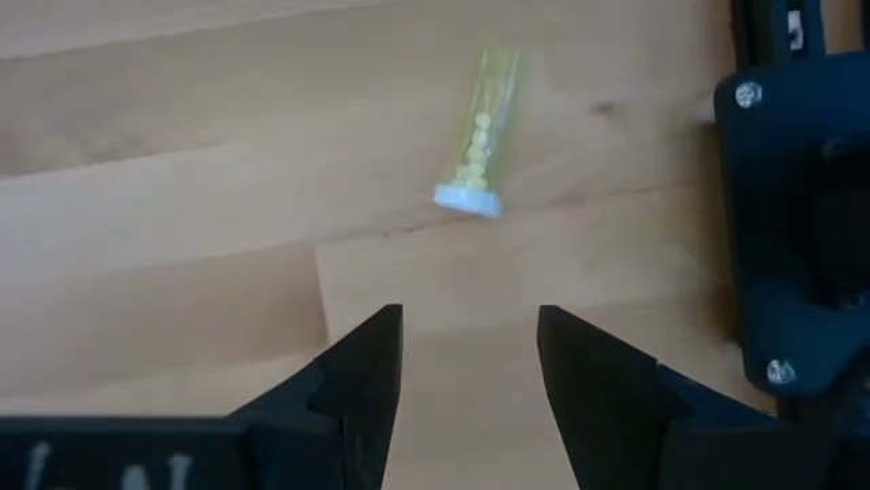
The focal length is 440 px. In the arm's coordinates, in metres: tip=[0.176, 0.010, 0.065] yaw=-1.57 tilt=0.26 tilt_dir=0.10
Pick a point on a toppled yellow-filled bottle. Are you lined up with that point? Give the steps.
Toppled yellow-filled bottle: at (466, 192)
Spot straight below the gripper: (464, 267)
Offset right in the picture ≈ 0.001 m
Offset up in the picture ≈ 0.031 m
Picture right, in the arm's axes = (cos(yaw), sin(yaw)) = (cos(-1.57), sin(-1.57)) = (0.001, -1.000)
Picture up, in the arm's axes = (-sin(yaw), cos(yaw)) = (1.000, 0.001)
Move = offset right · picture right + offset up · picture up = 0.001 · (0.001, -1.000) + 0.031 · (1.000, 0.001) = (0.031, -0.001) m
Target = tip + move = (0.176, 0.010) + (0.031, -0.001) = (0.207, 0.009) m
Length of the move = √(0.031² + (-0.001)²) = 0.031 m
Lined up (within 0.02 m)? 0.031 ≥ 0.02, so no
